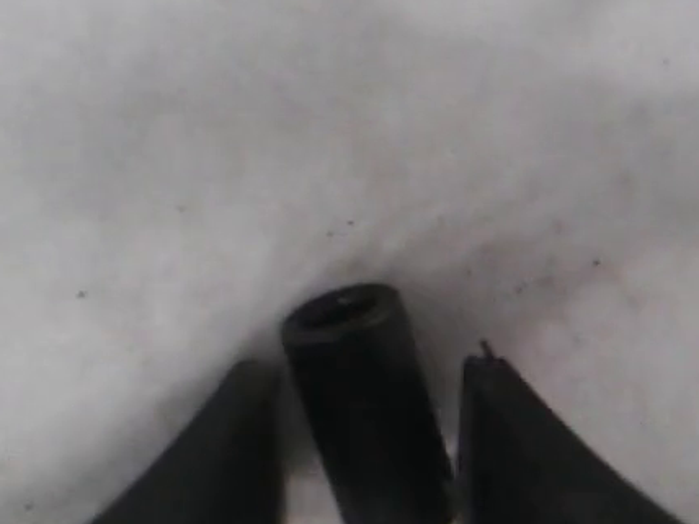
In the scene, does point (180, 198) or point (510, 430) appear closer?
point (510, 430)

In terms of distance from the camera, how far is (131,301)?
0.385 ft

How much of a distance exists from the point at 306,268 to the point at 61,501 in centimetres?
4.8

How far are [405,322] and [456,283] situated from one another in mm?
19

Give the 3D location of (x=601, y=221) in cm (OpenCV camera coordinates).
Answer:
(4.1, -0.7, 13.2)

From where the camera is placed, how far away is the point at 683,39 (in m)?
0.13

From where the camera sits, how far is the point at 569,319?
13.4 centimetres

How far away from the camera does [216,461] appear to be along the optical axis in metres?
0.09

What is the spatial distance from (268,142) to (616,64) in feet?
0.19

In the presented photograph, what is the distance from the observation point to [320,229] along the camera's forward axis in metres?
0.12

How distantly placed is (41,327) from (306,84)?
0.166ft

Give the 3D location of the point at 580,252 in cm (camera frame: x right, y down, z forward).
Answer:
(3.8, -0.2, 13.2)

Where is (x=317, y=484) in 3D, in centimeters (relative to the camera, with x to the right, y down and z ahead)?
(-0.5, 3.4, 13.0)

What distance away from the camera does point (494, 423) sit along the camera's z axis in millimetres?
97

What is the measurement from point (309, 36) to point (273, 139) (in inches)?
0.62

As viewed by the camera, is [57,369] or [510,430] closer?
[510,430]

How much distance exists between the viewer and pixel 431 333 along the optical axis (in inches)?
5.09

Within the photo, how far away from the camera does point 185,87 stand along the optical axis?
11.2 cm

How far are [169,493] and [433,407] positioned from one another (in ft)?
0.15

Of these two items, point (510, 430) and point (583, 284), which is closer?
point (510, 430)

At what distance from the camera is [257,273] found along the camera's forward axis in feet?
0.40
